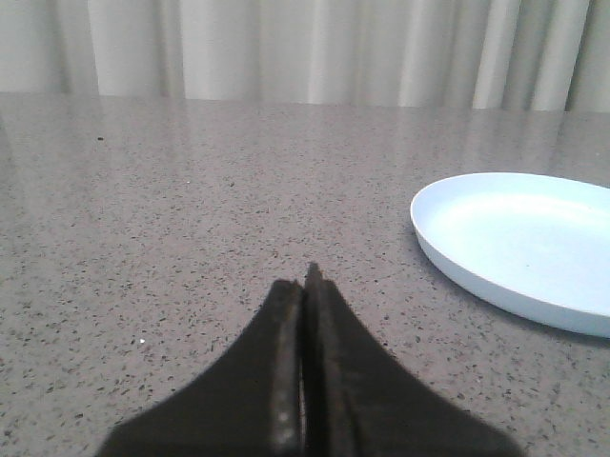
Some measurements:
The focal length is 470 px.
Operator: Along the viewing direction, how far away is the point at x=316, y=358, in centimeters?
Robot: 9.0 centimeters
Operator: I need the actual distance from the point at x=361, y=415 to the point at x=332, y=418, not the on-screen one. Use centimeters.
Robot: 0.8 centimeters
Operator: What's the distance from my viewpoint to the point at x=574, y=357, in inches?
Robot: 8.6 inches
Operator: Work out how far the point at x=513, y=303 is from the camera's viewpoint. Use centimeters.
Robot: 23.7 centimeters
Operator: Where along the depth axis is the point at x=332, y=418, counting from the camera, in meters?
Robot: 0.071 meters
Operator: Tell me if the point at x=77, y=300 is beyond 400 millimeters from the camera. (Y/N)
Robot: N
